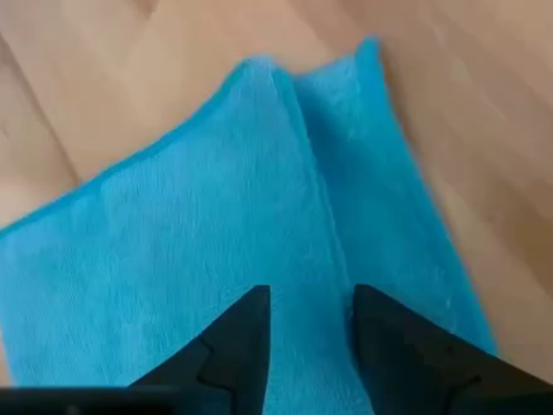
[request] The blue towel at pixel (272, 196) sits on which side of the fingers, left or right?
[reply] Left
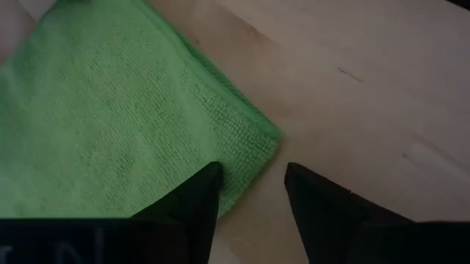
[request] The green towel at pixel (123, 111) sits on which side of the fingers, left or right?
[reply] Left
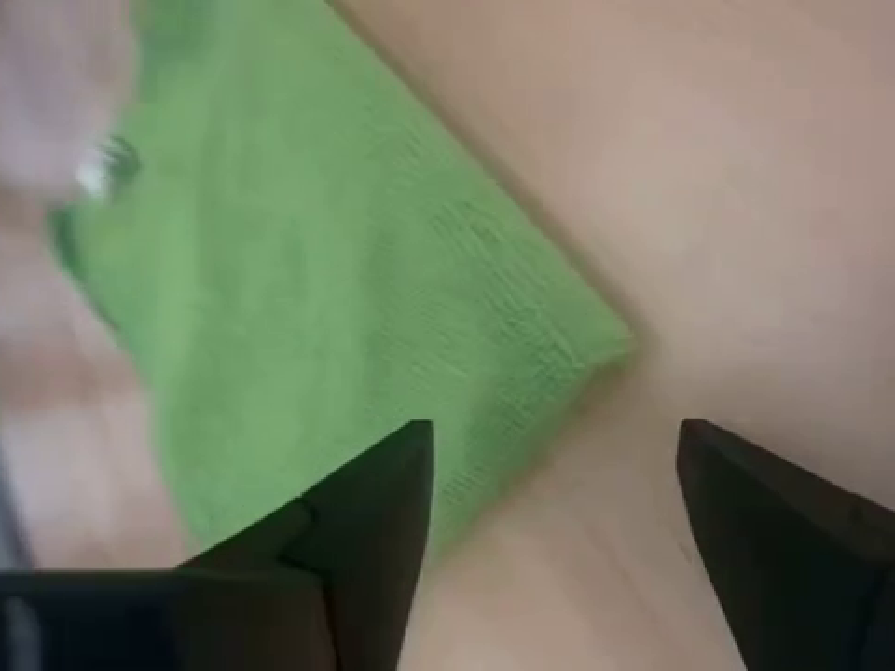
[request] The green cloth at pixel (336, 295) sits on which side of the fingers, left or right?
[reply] Left
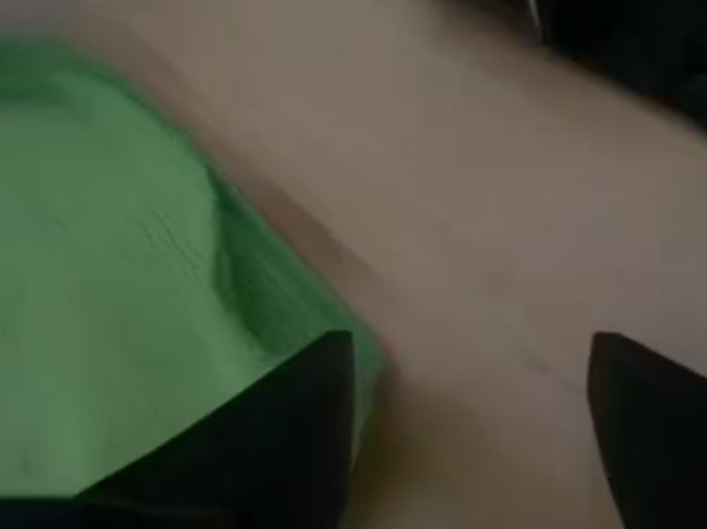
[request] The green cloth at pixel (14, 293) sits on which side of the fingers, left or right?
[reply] Left
